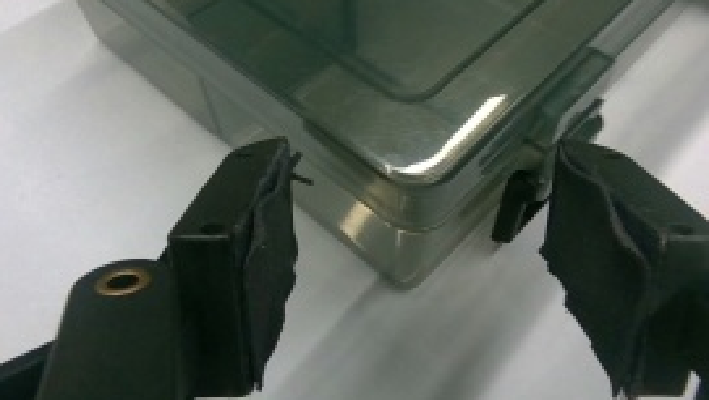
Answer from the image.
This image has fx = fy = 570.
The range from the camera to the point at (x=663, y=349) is 6.7cm.
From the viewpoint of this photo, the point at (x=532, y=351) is 12.0cm away.
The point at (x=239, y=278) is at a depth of 6.8cm.
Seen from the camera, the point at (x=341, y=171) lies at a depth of 10.3cm.
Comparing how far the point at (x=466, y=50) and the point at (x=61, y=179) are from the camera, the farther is the point at (x=61, y=179).
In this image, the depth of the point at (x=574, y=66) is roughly 10.8cm.
